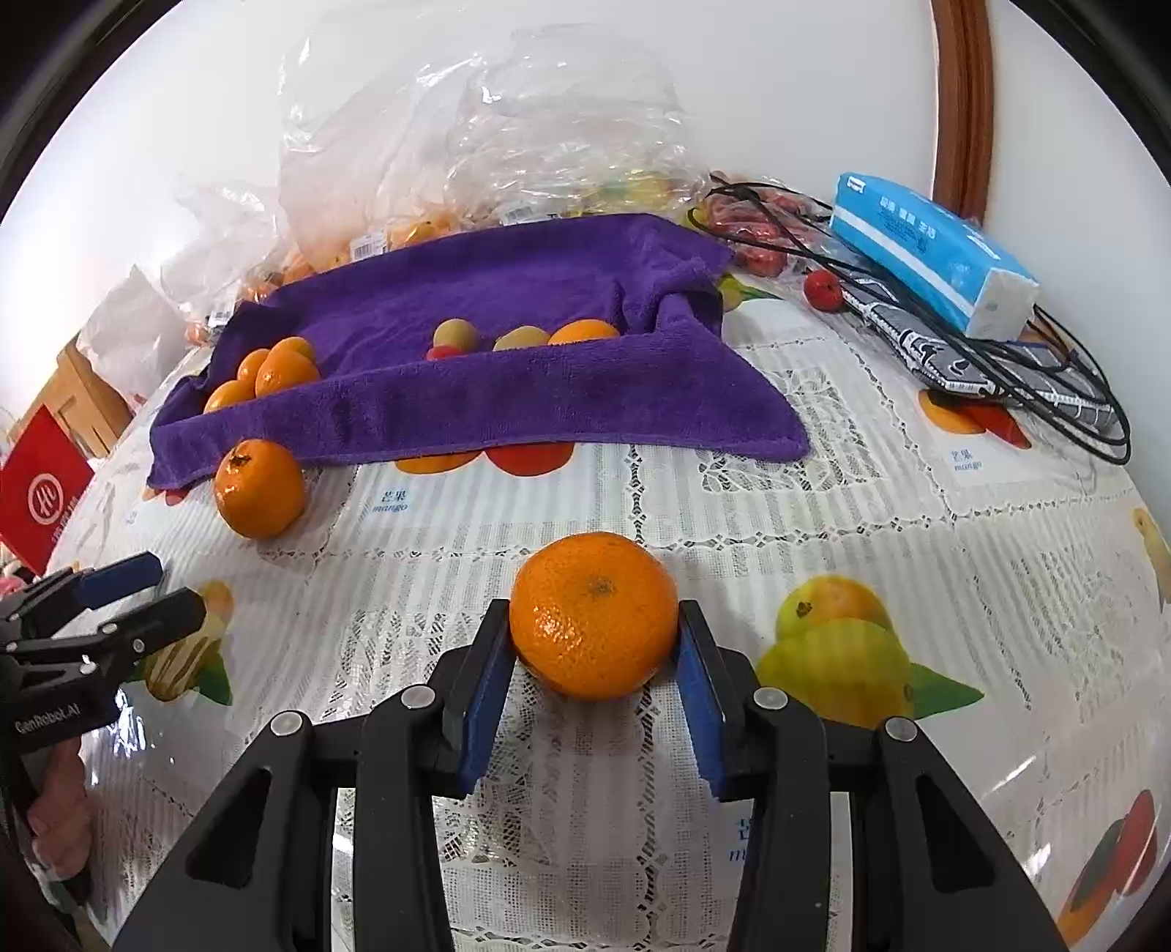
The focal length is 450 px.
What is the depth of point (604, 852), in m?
0.082
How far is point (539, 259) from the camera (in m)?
0.301
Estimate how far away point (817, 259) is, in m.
0.245
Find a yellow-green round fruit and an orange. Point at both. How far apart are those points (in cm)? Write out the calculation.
Yellow-green round fruit: pixel (847, 669), depth ~ 10.8 cm
Orange: pixel (595, 606), depth ~ 9.6 cm
Gap in the image plane ~ 7.7 cm
Depth gap = 10.8 - 9.6 = 1.2 cm
Distance = sqrt(gap in the image plane**2 + depth gap**2) = sqrt(7.7**2 + 1.2**2) = 7.8 cm
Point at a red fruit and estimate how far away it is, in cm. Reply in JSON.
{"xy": [823, 288], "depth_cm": 23.5}
